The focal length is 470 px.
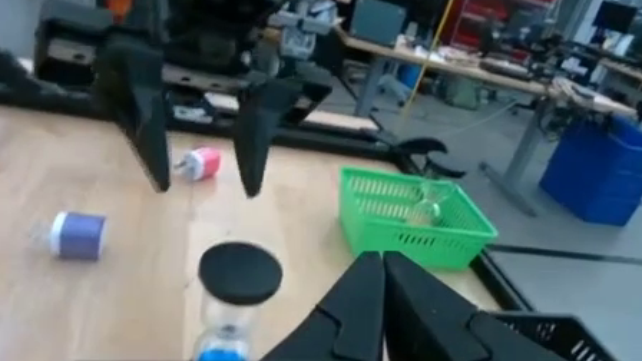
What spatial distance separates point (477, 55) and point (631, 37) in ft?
9.52

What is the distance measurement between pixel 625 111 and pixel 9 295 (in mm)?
3267

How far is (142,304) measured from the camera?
35.0 cm

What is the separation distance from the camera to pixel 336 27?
218.8cm

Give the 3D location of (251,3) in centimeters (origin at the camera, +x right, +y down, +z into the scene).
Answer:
(-4.0, -10.3, 27.3)

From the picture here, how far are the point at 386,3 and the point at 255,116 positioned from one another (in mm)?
2009

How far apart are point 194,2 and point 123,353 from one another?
22.9 cm

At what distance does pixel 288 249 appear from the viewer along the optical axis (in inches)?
18.00

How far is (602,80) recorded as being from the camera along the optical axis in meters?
4.94

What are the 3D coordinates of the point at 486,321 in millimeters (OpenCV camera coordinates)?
(25, 21, 69)

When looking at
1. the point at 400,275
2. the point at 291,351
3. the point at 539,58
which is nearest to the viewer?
the point at 291,351

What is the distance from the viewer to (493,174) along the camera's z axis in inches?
125.56

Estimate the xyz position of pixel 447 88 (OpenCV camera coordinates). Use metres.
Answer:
(1.299, -0.944, 4.717)

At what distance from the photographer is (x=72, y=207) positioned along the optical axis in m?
0.43

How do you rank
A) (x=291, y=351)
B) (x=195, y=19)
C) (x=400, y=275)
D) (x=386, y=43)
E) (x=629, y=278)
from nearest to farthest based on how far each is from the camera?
(x=291, y=351) < (x=400, y=275) < (x=195, y=19) < (x=386, y=43) < (x=629, y=278)

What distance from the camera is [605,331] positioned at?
1.93 meters

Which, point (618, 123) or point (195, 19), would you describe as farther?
point (618, 123)

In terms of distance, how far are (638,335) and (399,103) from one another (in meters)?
2.56

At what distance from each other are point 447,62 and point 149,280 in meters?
2.21

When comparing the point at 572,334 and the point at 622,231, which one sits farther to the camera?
the point at 622,231

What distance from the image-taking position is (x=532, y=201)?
119.13 inches

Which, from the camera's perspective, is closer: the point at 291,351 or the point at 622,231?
the point at 291,351

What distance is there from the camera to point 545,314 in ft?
1.22
